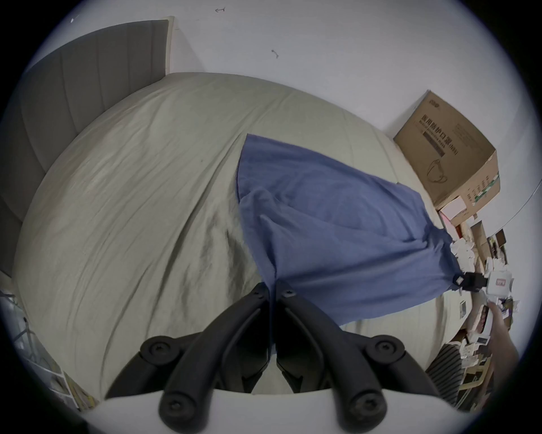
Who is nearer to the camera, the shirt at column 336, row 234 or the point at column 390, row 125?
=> the shirt at column 336, row 234
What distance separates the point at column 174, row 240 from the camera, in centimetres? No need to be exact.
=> approx. 17 centimetres
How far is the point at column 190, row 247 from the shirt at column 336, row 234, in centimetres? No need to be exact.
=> approx. 20 centimetres
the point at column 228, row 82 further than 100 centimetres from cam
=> no
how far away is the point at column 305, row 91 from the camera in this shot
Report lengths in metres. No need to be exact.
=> approx. 0.71 metres
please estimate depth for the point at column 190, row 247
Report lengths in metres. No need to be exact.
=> approx. 0.18 metres
